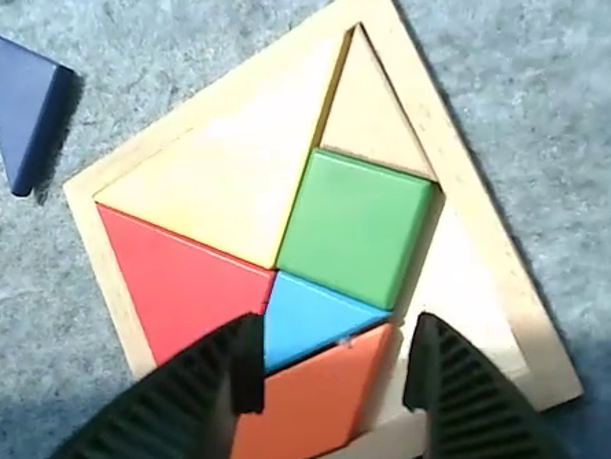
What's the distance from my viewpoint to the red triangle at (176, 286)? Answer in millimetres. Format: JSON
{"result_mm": 191}
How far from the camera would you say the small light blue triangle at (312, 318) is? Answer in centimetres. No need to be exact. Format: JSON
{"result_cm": 17}
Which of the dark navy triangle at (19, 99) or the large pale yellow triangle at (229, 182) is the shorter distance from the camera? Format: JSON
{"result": "large pale yellow triangle"}
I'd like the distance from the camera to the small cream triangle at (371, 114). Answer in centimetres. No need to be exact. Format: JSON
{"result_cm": 17}
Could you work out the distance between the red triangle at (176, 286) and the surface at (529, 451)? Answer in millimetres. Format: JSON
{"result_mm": 125}
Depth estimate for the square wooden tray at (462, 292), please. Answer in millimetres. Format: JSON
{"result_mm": 164}
